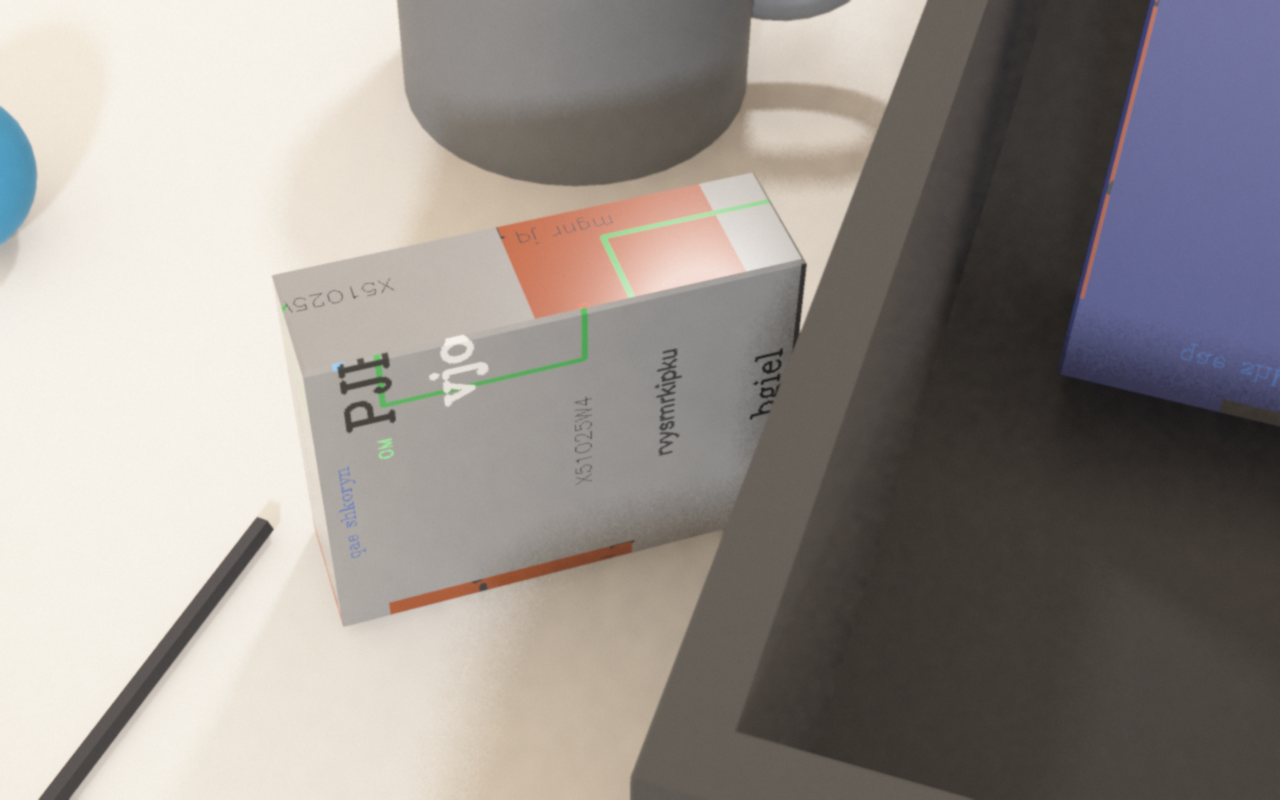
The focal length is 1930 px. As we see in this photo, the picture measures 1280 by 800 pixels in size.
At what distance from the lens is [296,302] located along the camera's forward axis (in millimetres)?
340

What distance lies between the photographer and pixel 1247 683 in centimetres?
37.3

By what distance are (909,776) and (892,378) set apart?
0.081 meters

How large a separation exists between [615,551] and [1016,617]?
0.266 feet

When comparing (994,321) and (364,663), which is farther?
(994,321)

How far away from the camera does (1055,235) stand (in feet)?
1.507

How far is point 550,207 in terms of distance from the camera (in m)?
0.468

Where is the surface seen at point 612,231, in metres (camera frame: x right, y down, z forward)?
(-0.005, -0.031, 0.354)

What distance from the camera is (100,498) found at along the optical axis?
15.88 inches

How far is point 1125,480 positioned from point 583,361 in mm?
129

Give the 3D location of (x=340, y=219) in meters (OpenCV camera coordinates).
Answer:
(-0.072, -0.043, 0.463)

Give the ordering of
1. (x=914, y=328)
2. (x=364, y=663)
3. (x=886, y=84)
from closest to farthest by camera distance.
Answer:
(x=914, y=328)
(x=364, y=663)
(x=886, y=84)

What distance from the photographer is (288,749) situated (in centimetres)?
36.3

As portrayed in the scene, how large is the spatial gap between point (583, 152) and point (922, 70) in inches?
6.48

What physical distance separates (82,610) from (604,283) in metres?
0.128

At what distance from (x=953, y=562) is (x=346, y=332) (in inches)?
5.33

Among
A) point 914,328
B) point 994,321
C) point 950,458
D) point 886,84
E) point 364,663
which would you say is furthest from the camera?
point 886,84

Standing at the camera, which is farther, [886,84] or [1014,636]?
[886,84]

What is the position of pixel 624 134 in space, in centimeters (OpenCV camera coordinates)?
(-0.4, -6.4, 46.3)

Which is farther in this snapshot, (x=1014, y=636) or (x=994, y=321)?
(x=994, y=321)

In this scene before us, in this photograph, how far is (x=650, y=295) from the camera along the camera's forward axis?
34.3 cm

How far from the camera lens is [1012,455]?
16.21 inches

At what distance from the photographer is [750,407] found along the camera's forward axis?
37.4 centimetres
